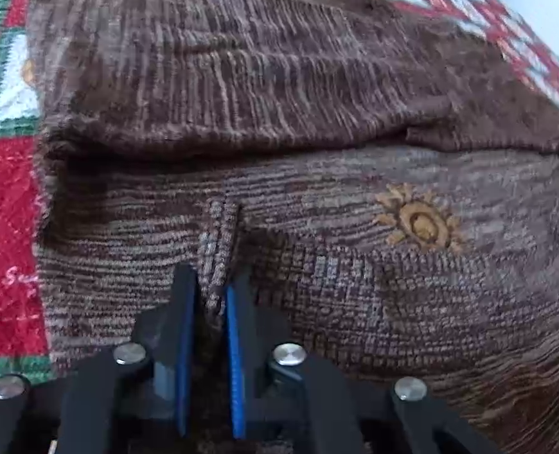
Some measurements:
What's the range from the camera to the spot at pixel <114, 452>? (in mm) The depth is 51 mm.
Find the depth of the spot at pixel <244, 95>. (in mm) It's 186 mm away.
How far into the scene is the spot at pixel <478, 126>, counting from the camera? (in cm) About 25.7 cm from the camera.
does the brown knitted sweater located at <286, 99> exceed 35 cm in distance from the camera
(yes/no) No
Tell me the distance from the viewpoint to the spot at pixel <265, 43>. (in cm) 22.5 cm.
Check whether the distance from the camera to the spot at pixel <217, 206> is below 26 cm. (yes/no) Yes
